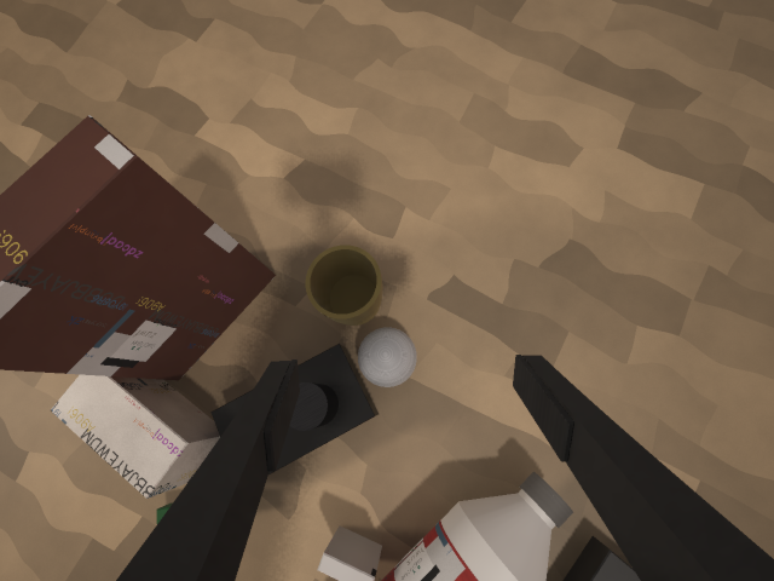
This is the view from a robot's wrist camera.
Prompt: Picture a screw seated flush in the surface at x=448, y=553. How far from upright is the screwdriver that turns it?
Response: About 48°.

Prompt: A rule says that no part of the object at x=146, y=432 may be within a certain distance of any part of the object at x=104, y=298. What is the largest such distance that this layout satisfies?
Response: About 0.7 cm.

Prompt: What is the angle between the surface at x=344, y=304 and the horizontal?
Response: About 0°.

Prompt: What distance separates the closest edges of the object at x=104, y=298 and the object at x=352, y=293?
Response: About 4.4 cm.

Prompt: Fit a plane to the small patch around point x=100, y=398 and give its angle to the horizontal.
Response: About 0°.

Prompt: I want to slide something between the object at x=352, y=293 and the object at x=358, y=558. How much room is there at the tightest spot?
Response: About 13.8 cm.

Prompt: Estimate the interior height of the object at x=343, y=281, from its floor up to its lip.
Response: About 4.8 cm.

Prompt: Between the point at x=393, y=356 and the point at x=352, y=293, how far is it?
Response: About 7.3 cm.

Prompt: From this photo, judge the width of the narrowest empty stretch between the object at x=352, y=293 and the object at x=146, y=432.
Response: About 11.4 cm.

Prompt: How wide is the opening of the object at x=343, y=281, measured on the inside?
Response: About 4.6 cm.

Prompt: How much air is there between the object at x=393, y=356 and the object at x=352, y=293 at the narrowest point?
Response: About 1.0 cm.

